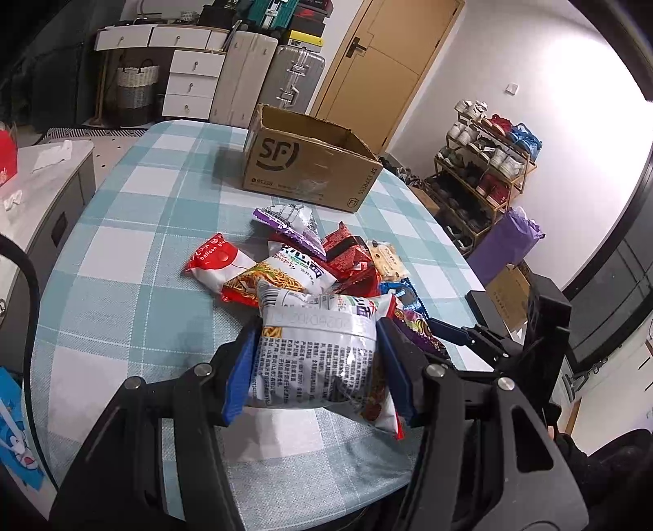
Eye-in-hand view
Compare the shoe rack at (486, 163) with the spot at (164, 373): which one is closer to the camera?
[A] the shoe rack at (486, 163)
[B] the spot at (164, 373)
[B]
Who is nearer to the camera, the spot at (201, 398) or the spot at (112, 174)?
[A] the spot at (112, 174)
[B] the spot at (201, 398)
[B]
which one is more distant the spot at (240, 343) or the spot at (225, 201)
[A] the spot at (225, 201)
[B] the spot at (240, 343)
[A]
